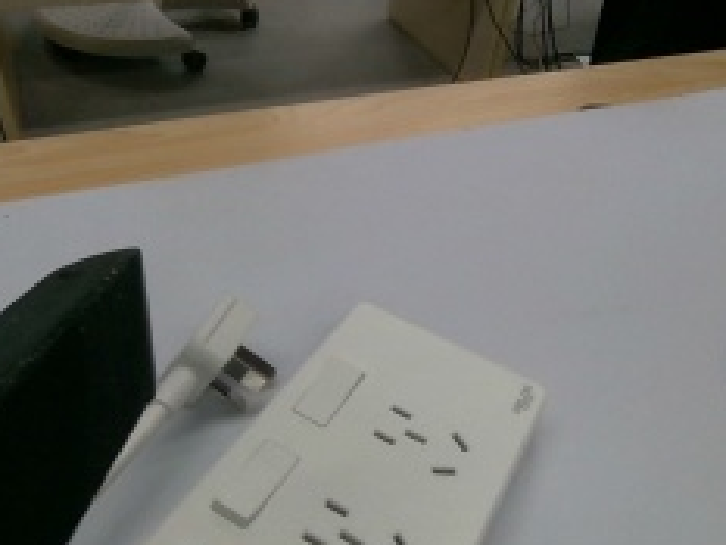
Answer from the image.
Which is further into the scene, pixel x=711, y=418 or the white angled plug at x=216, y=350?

Pixel x=711, y=418

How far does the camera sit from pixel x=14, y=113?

Approx. 1323 mm

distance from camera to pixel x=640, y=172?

Approx. 436 mm

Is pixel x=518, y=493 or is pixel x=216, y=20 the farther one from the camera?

Pixel x=216, y=20

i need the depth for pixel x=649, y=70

Approx. 605 mm

